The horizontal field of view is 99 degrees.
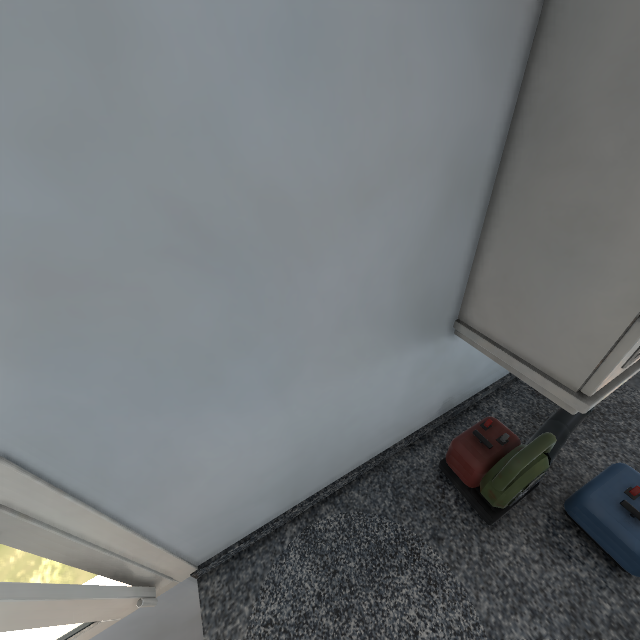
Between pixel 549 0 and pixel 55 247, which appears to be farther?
pixel 549 0

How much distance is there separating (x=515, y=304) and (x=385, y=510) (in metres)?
0.799

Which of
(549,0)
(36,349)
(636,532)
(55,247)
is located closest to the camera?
(55,247)

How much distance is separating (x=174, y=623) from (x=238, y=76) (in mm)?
1601

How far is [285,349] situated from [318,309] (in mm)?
102

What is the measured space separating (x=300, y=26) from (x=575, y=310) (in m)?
0.623

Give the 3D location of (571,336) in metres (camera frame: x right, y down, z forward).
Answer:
(0.493, 0.032, 0.536)

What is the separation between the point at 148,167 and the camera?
0.298 m

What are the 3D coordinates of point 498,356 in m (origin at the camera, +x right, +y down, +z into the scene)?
(0.451, 0.092, 0.691)

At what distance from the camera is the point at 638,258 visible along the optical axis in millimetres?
415

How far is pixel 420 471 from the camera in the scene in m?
1.032

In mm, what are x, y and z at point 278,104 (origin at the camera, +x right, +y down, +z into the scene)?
(-49, -254, 323)

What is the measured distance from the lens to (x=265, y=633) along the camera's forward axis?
75.4 cm

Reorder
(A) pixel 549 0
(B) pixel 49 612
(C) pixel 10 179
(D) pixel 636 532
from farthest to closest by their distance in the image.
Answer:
1. (D) pixel 636 532
2. (B) pixel 49 612
3. (A) pixel 549 0
4. (C) pixel 10 179

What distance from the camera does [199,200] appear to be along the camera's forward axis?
0.337 metres

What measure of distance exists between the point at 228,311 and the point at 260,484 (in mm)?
574

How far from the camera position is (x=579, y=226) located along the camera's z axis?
464mm

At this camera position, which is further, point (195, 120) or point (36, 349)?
point (36, 349)

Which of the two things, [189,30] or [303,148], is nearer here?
[189,30]

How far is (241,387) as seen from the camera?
0.535 m

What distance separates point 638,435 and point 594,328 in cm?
100.9

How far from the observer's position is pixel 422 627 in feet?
2.408

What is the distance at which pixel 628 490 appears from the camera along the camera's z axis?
2.585 ft
